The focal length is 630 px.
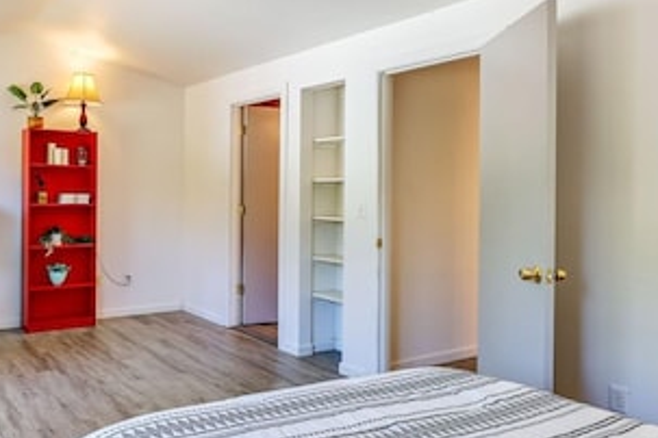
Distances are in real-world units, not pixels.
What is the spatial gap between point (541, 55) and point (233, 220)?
3264 mm

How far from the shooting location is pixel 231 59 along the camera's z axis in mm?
4910

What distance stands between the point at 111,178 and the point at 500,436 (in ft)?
15.2

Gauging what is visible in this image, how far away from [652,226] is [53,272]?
4.20 metres

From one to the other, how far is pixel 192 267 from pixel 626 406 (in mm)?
3955

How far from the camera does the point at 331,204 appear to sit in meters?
4.90

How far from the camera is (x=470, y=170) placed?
4.66 metres

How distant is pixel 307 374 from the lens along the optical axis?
430 centimetres

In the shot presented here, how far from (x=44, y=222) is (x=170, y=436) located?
4.33m

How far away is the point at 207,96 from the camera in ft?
18.4

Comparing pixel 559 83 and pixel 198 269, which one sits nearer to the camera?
pixel 559 83

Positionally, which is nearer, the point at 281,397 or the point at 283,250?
the point at 281,397

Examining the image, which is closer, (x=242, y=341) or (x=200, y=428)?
(x=200, y=428)

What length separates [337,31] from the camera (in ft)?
13.2

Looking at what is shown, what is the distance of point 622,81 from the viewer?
9.30 ft

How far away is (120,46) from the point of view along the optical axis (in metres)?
4.95

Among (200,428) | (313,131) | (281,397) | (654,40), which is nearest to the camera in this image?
(200,428)

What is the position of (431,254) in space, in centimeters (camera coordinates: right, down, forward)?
(64, 22, 451)

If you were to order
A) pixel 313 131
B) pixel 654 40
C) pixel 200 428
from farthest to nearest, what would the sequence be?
pixel 313 131 > pixel 654 40 > pixel 200 428

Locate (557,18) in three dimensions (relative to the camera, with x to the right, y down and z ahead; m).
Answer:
(0.95, -0.88, 2.90)

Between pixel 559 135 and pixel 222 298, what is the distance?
11.0 ft

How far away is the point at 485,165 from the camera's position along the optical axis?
10.1 ft

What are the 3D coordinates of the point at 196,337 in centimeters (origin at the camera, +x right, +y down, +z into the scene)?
(-109, 95, 509)
